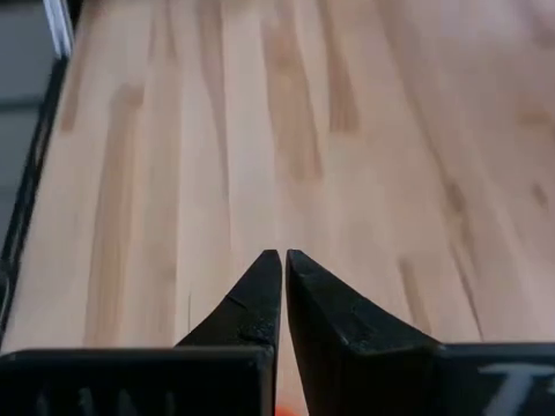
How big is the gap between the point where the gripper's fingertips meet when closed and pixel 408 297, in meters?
0.211

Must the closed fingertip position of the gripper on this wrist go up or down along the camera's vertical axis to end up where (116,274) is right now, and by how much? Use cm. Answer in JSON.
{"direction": "down", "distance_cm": 3.7}

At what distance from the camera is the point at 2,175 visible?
0.437 metres

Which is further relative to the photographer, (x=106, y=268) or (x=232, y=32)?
(x=232, y=32)

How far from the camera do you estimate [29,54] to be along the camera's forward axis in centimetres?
48.5

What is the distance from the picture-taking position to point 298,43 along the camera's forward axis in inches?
17.10

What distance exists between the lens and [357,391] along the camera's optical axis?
5.8 cm

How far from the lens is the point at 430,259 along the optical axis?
304 millimetres

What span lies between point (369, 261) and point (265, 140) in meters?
0.152

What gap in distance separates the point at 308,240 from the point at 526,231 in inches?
6.80

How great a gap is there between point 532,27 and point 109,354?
52.9cm

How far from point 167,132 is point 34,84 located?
0.232m

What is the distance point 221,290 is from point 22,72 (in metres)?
0.422

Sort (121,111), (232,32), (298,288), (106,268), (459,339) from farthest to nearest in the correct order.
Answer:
(232,32) → (121,111) → (106,268) → (459,339) → (298,288)

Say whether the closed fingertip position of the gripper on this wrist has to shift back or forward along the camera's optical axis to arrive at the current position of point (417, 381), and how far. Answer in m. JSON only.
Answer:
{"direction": "back", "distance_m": 0.067}

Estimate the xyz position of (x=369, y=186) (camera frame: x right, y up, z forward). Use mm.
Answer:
(80, 19, 338)

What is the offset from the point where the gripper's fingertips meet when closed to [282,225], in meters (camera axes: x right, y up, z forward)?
(0.001, 0.003, 0.214)

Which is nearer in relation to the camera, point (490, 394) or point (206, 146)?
point (490, 394)

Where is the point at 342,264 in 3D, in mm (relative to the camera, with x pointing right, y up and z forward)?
(52, -45, 305)

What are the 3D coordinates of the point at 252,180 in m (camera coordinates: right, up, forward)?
(-0.024, 0.025, 0.347)

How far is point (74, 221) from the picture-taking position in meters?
0.335

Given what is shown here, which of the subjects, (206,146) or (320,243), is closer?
(320,243)

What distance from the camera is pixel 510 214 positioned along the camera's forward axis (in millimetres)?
319

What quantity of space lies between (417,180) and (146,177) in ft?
0.819

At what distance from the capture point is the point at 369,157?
35.3cm

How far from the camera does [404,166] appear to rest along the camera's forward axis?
0.346m

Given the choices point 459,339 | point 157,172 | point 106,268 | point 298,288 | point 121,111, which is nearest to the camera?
point 298,288
